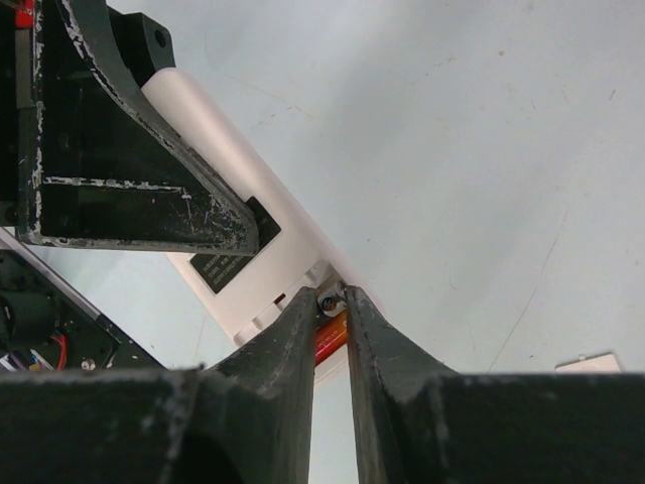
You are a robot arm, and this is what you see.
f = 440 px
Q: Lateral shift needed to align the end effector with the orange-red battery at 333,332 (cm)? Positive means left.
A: -0.1
